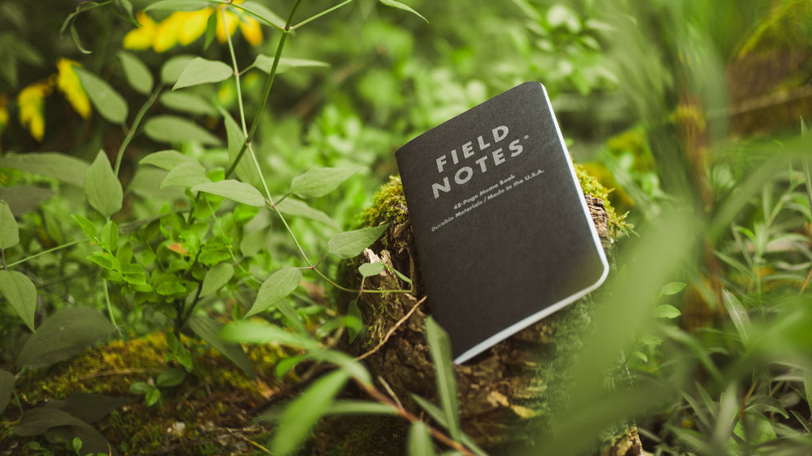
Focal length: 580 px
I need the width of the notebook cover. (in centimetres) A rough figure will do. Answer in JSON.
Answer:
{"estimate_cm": 10}
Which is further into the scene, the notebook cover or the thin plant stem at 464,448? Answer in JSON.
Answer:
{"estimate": "notebook cover"}
